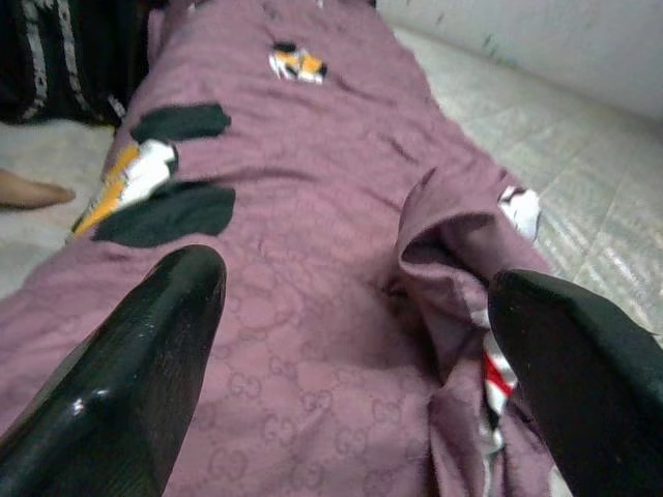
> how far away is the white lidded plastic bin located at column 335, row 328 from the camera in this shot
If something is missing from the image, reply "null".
null
